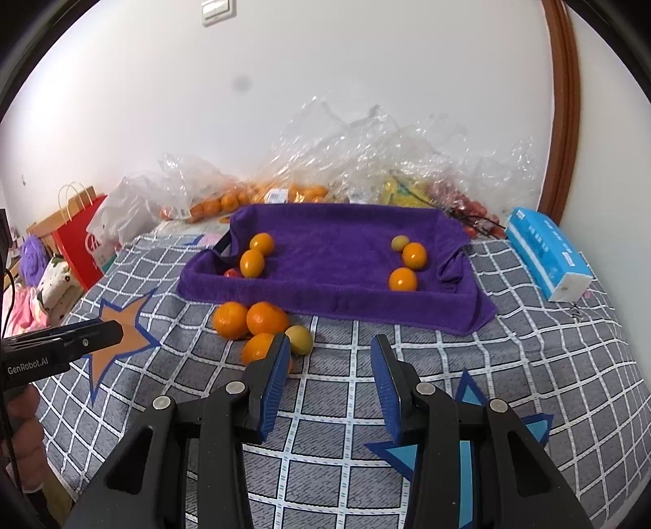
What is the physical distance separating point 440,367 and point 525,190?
0.442 metres

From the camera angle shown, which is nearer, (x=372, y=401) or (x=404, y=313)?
(x=372, y=401)

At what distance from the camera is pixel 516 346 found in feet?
0.626

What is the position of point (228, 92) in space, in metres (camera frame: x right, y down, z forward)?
(-0.228, -0.415, 0.415)

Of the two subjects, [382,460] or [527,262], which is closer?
[382,460]

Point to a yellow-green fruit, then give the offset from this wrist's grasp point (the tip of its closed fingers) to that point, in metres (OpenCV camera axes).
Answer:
(299, 339), offset (-0.028, 0.020, 0.091)

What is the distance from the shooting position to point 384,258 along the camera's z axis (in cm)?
32.9

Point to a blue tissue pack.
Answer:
[549,252]

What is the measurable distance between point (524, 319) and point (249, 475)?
30.9 centimetres

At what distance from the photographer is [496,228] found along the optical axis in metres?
0.378

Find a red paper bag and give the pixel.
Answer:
(79,248)

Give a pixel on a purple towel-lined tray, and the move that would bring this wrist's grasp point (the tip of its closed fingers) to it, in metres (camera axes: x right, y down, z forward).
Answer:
(337,261), offset (0.009, -0.058, 0.204)

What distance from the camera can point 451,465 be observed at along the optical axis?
0.138ft

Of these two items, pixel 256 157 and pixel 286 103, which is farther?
pixel 256 157

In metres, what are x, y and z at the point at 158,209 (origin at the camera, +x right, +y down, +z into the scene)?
(-0.492, -0.193, 0.576)

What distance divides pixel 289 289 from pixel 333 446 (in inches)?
6.05

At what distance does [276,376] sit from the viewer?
84 mm

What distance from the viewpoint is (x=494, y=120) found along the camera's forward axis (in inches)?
14.84

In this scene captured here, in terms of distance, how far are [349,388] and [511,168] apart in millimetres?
483

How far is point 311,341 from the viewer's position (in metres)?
0.224

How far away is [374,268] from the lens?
31.6 cm
